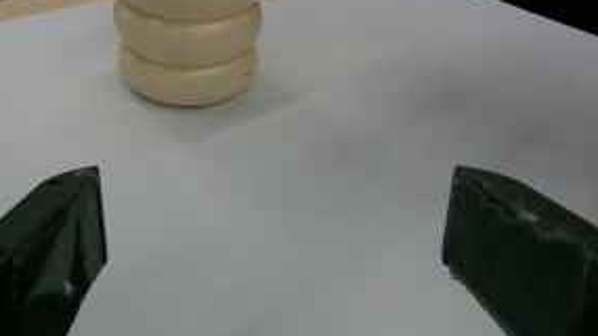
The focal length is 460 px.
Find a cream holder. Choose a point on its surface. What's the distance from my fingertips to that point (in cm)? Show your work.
Where the fingertips would meet: pixel (278, 190), depth ≈ 11.4 cm
Cream holder: pixel (187, 19), depth ≈ 27.8 cm
Ahead = object depth − fingertip depth = 27.8 − 11.4 = 16.4 cm
Right of the fingertips ≈ -4.1 cm
Down from the fingertips ≈ -9.3 cm
Total distance = √(ahead² + right² + down²) = √(16.4² + (-4.1)² + (-9.3)²) = 19.3 cm
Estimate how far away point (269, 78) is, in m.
0.365
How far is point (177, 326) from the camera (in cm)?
20.0
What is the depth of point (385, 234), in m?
0.251
